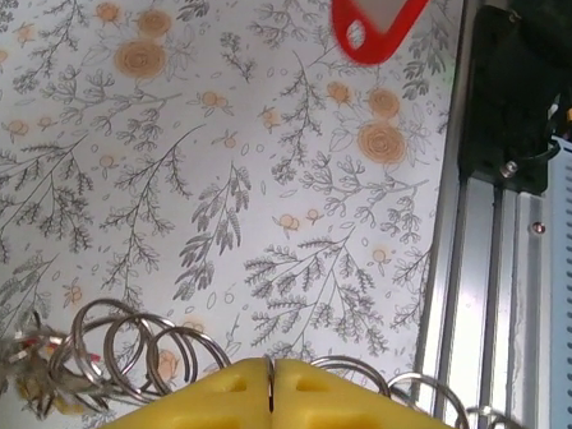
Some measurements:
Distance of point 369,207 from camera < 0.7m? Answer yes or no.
Yes
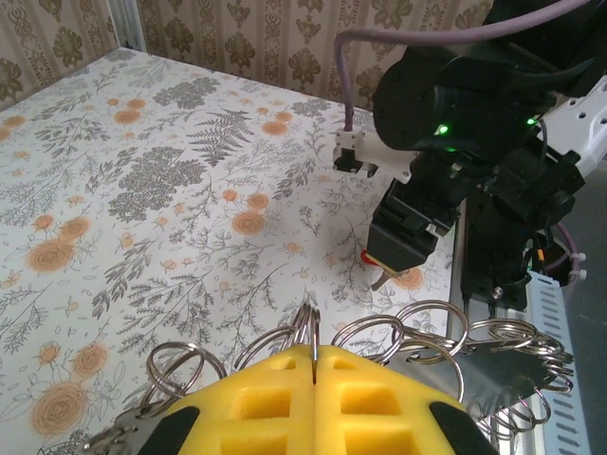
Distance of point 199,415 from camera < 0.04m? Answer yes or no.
No
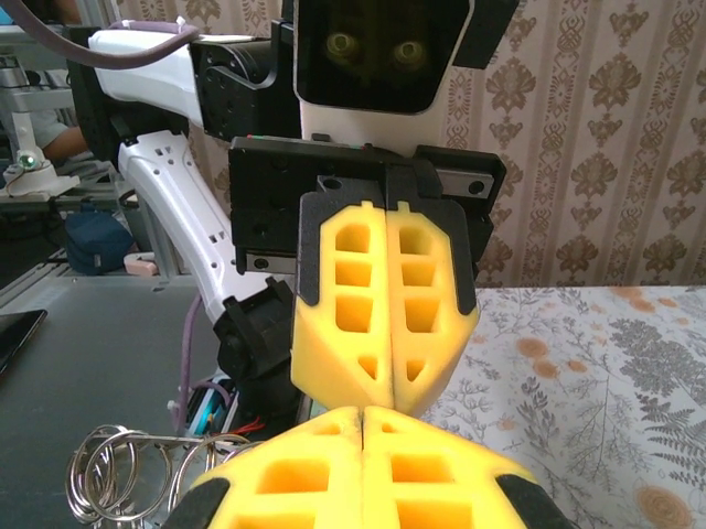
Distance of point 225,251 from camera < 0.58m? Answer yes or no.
Yes
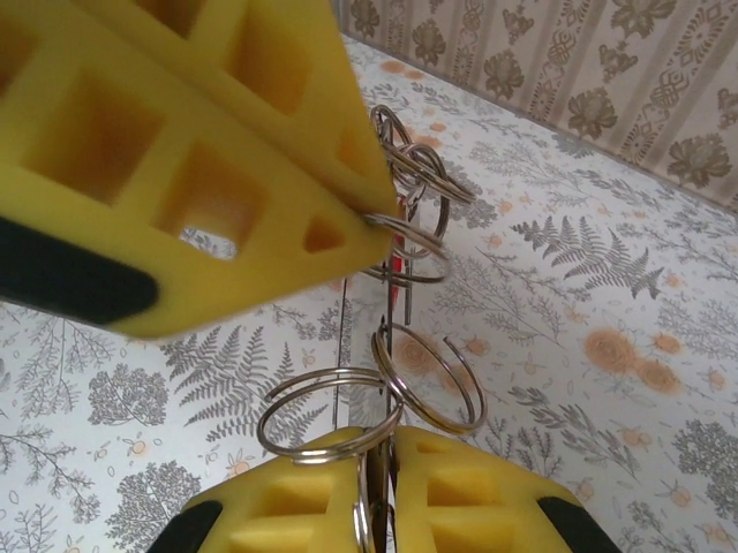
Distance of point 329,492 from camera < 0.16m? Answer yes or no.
Yes
